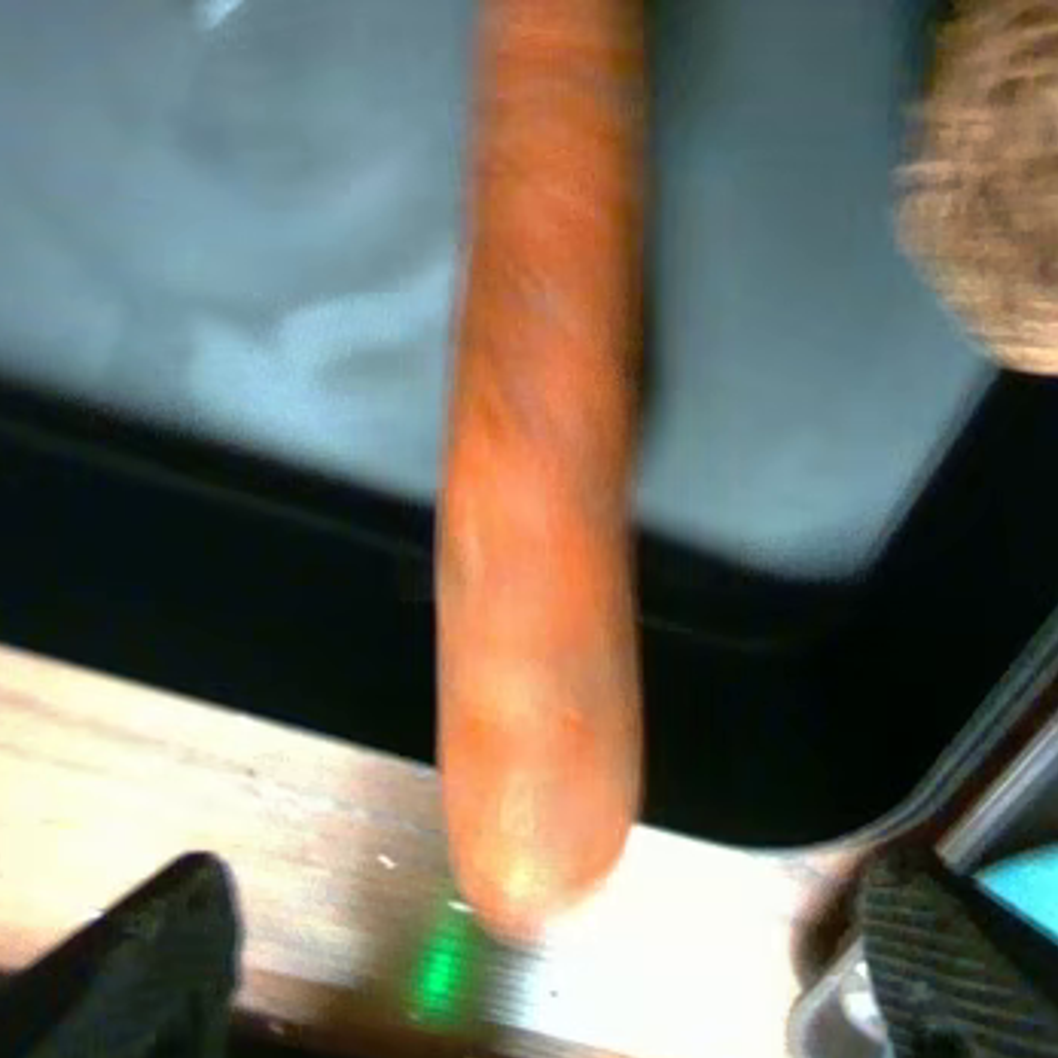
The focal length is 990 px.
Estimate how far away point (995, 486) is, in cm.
15.0
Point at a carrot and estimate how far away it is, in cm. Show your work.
Pixel: (535, 507)
Endpoints: (447, 468), (630, 469)
Apparent size = √((630 − 447)² + (469 − 468)²) = 183 px
Real size ≈ 2.3 cm
Distance from the camera = focal length × real size ÷ apparent size = 990 × 2.3 ÷ 183 = 12.4 cm
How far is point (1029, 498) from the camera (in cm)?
14.1
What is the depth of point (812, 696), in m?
0.18
